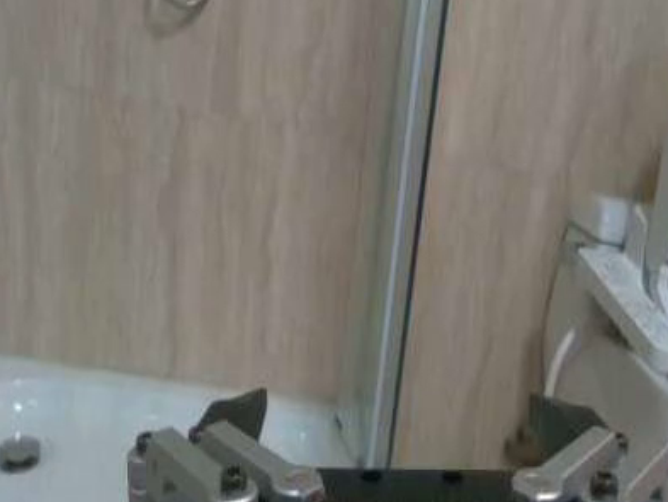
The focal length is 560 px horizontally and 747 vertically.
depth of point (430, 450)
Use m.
Estimated at 1.215m.
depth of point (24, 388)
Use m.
Estimated at 1.130m.
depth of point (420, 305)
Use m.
Estimated at 1.166m.
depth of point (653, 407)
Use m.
Estimated at 0.792m.
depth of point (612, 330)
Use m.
Estimated at 0.892m.
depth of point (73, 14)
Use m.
Estimated at 1.084m.
